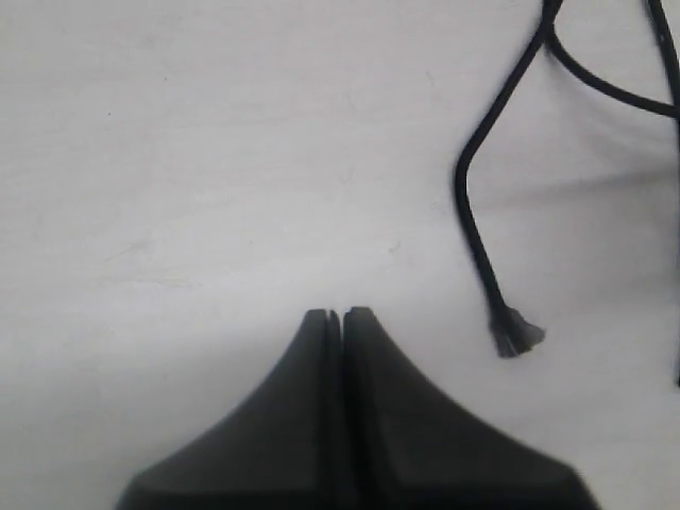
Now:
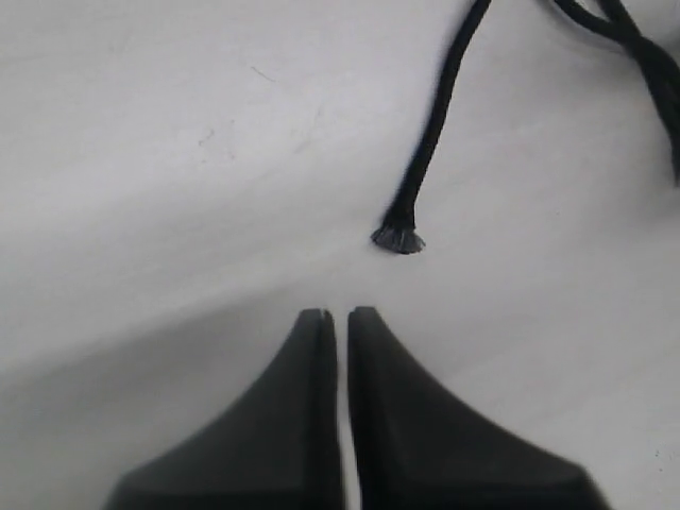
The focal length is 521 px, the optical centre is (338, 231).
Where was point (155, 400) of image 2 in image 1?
hidden
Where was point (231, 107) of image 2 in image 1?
[415, 226]
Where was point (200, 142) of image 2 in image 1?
[390, 249]
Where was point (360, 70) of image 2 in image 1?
[513, 210]
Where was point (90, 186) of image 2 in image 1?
[311, 272]
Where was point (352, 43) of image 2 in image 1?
[508, 189]
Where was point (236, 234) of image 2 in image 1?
[409, 323]
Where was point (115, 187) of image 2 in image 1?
[327, 274]
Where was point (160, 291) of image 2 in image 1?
hidden
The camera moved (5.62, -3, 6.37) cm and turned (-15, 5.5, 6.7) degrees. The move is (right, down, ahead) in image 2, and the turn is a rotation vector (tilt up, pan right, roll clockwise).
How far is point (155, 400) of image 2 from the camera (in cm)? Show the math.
Match in image 1: hidden, so can't triangulate
Depth by eye ≈ 22.1 cm
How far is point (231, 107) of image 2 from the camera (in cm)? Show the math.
Match in image 1: (415, 226)
Lens distortion: small
With the camera's turn undone = (415, 226) rotated by (15, -5.5, -6.7) degrees = (357, 81)
Disparity in x = 357 - 231 = 126 px
Pixels from centre = 357 - 338 = 19 px
Depth = (focal length * move right - pixels from centre * move ahead) / disparity = (521 * 5.62 - 19 * 6.37) / 126 = (2928.02 - 121.03) / 126 = 2806.99 / 126 = 22.3 cm
